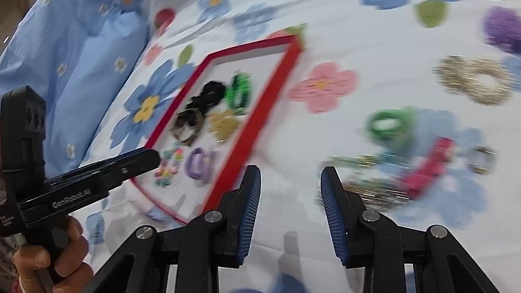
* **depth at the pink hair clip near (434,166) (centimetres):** 16
